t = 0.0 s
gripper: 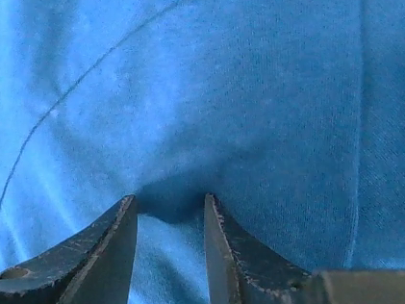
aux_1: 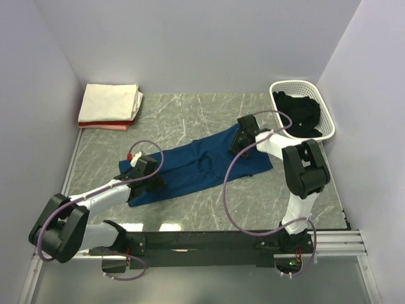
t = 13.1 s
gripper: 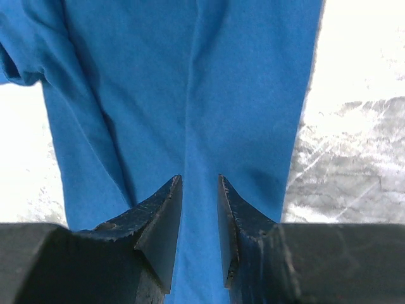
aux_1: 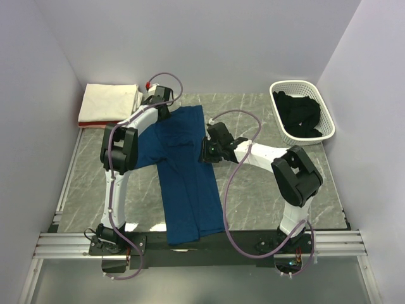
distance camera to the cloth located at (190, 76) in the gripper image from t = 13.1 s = 16.4cm
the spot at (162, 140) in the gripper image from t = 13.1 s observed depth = 19.7cm
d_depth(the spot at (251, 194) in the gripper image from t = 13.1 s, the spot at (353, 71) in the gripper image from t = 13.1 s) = 4.3cm
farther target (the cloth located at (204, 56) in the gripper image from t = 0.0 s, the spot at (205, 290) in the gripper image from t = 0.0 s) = the spot at (205, 290) in the gripper image from t = 0.0 s
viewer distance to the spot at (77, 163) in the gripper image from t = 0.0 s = 15.0cm
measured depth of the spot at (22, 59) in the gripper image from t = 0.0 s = 14.3cm
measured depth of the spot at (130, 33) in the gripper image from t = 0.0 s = 13.0cm
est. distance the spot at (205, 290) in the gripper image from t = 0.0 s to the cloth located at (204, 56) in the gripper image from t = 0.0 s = 9.2cm
